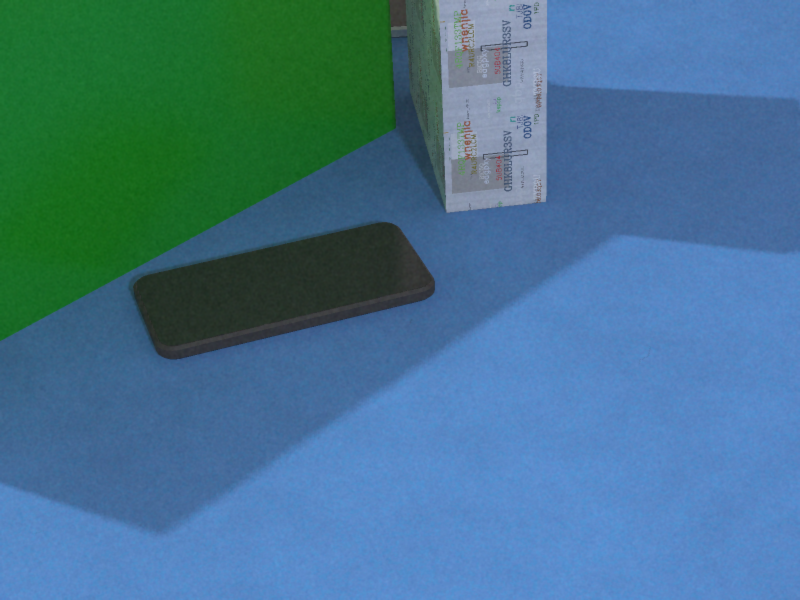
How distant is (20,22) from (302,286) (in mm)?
193

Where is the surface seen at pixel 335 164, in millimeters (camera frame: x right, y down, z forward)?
(-38, -79, 990)

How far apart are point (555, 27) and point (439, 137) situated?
0.228 metres

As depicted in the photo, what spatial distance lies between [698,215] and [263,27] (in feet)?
0.842

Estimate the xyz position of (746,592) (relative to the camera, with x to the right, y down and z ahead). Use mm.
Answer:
(141, 119, 691)

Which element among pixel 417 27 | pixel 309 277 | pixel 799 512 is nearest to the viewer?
pixel 799 512

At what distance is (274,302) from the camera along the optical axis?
862mm

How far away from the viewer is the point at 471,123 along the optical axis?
90.9 centimetres

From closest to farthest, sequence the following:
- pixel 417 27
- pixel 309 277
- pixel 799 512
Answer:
pixel 799 512 → pixel 309 277 → pixel 417 27

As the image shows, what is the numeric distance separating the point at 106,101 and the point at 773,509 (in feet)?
1.247

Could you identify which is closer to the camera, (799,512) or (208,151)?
(799,512)

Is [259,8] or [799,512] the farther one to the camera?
[259,8]

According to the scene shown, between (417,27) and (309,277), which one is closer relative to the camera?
(309,277)

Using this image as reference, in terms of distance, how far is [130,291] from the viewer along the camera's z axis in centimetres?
89.1

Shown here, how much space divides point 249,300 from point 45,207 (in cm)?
11.2

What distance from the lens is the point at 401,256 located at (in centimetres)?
89.1

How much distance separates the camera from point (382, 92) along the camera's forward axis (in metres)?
1.000

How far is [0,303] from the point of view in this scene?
2.788 ft

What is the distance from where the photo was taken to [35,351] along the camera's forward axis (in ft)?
2.790

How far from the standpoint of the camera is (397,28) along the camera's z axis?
1117mm

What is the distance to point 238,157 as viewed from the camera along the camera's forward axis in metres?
0.933

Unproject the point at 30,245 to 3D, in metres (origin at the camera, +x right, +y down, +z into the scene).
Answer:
(-0.185, -0.027, 0.850)

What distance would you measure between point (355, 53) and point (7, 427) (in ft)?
1.008
